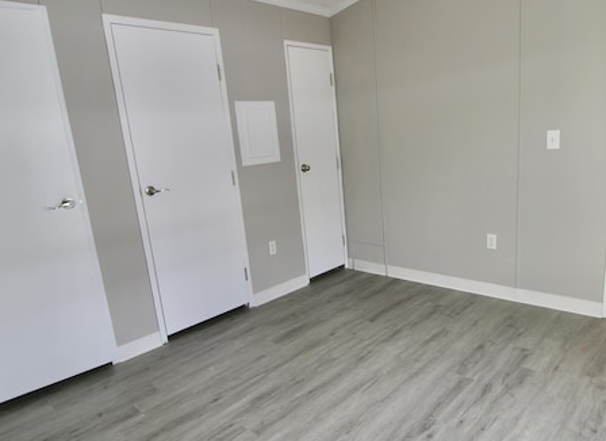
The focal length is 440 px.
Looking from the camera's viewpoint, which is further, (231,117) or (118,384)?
(231,117)

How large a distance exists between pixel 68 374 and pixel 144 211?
3.63 ft

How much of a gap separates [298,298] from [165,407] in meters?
1.61

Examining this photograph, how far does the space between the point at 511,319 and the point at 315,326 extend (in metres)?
1.41

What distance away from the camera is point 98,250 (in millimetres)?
2854

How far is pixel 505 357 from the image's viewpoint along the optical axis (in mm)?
2487

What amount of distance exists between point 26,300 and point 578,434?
9.67 ft

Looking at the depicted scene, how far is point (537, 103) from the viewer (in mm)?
2960

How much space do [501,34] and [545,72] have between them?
426 millimetres

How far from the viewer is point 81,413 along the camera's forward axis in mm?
2477

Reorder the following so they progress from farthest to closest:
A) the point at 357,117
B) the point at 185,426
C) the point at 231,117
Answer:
1. the point at 357,117
2. the point at 231,117
3. the point at 185,426

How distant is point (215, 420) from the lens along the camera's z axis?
88.8 inches

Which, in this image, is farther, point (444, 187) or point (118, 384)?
point (444, 187)

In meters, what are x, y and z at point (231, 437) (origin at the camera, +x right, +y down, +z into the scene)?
(-0.34, 1.05, 2.10)

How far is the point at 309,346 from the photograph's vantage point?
2920 millimetres

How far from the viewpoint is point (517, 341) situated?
2.66 m

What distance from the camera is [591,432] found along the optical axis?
180 centimetres

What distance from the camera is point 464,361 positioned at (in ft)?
8.18

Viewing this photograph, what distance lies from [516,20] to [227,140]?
7.24 ft

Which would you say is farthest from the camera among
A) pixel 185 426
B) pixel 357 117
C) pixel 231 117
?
pixel 357 117

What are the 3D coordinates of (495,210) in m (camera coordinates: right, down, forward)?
(1.50, -0.08, 3.29)

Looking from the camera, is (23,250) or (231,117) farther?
(231,117)

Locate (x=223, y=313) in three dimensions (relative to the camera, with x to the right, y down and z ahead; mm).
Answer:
(-627, 753, 3556)
